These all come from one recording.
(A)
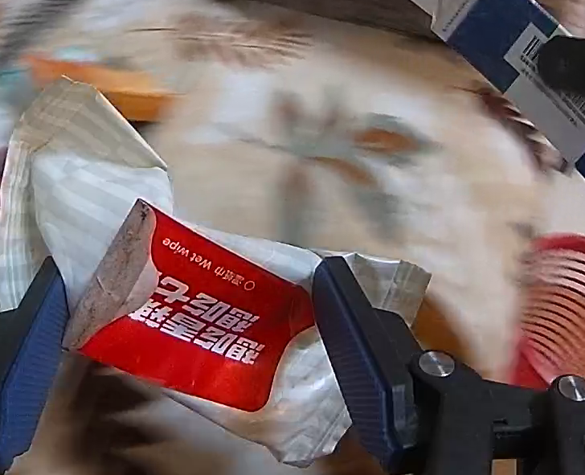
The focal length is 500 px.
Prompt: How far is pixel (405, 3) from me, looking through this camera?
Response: 48.3 cm

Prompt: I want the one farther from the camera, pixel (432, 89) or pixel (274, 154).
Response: pixel (432, 89)

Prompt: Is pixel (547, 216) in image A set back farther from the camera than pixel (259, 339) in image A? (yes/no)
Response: yes

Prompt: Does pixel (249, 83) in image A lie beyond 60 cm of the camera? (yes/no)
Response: no

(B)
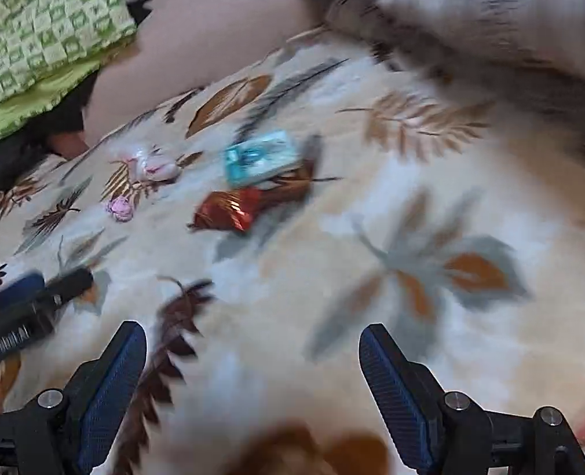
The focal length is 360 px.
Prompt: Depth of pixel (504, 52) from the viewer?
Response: 26.4 cm

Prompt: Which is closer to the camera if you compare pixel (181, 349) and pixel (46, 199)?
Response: pixel (181, 349)

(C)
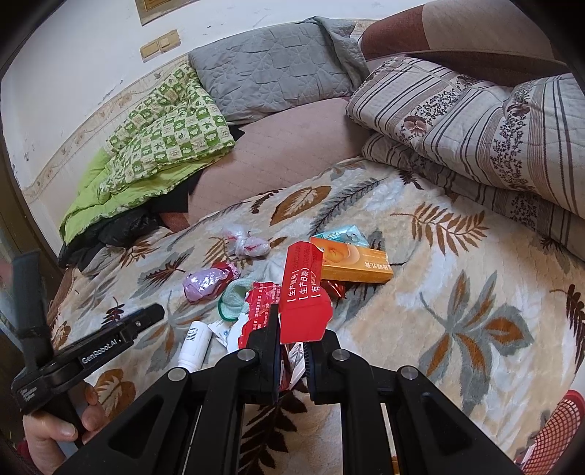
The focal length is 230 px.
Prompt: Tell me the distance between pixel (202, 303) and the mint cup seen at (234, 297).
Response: 12.2 cm

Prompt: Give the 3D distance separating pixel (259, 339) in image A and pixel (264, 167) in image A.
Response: 20.4 cm

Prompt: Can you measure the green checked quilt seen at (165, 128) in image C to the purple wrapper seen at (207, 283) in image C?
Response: 52.3 cm

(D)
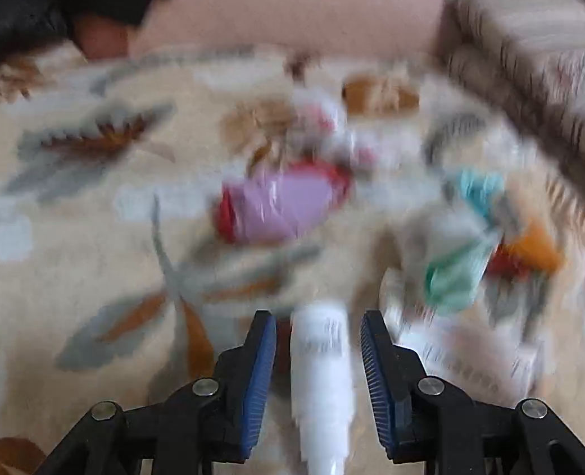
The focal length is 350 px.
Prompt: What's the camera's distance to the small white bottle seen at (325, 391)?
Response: 14.4 cm

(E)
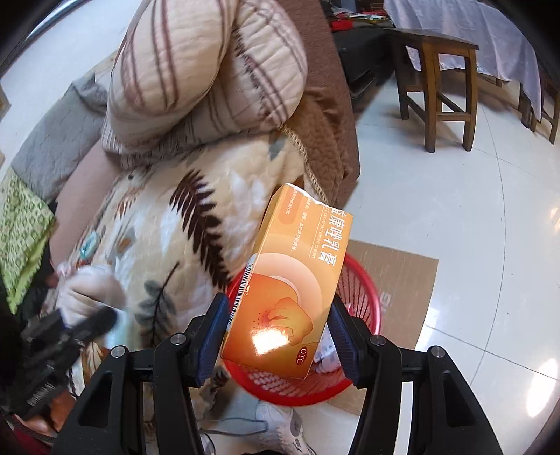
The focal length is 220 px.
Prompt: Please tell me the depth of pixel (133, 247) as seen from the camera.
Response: 26.8 cm

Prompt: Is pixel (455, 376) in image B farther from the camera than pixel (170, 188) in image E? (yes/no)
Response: no

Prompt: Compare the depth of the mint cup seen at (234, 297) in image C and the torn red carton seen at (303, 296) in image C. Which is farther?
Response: the mint cup

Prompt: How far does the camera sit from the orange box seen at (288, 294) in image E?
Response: 10.4 cm

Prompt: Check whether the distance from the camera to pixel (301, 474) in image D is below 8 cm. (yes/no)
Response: no

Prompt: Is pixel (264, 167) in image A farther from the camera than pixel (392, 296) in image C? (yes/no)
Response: yes

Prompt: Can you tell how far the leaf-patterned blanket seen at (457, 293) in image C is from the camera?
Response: 19.9 cm

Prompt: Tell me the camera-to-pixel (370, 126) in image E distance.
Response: 84.4 cm

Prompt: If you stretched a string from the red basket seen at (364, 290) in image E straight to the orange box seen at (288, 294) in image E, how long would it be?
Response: 16.1 cm

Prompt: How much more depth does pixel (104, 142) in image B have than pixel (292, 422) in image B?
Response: 39.2 cm

